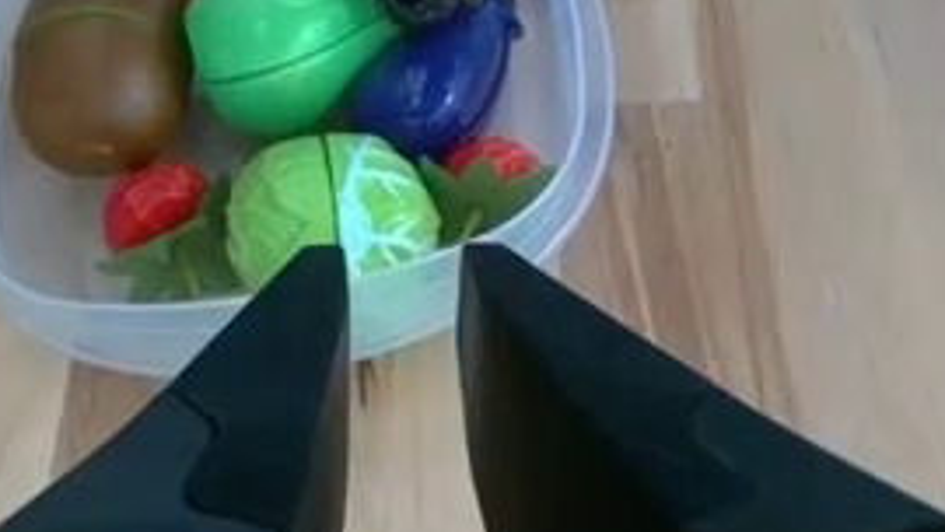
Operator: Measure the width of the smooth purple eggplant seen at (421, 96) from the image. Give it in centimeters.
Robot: 2.9 cm
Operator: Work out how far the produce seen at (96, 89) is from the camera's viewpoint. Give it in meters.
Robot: 0.302 m
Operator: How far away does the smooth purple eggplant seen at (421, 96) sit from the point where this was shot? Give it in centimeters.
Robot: 28.3 cm
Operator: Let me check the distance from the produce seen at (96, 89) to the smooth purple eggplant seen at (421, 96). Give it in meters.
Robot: 0.086 m
